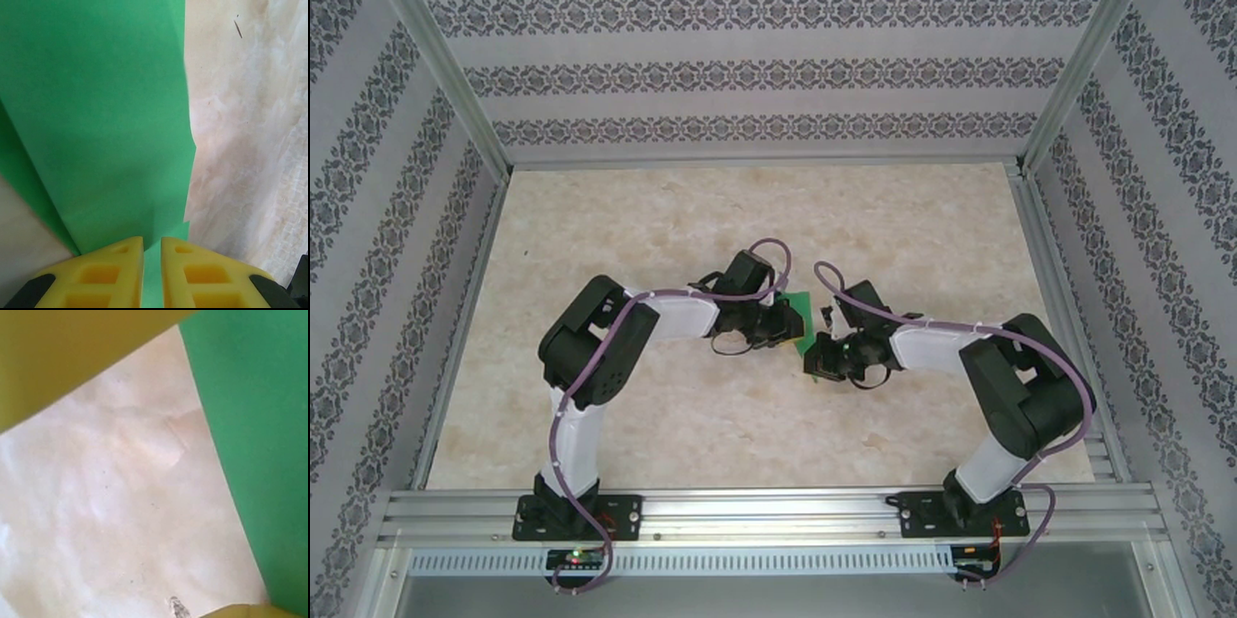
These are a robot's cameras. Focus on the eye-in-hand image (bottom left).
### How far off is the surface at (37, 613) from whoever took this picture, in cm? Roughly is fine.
The surface at (37, 613) sits about 17 centimetres away.

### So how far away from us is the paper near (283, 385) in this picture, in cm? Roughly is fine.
Its depth is about 7 centimetres.

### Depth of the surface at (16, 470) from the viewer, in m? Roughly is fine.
Somewhere near 0.15 metres.

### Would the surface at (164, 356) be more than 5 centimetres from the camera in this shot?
Yep.

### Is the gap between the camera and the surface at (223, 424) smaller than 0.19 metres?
Yep.

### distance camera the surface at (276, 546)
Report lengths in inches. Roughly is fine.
Depth: 3 inches.

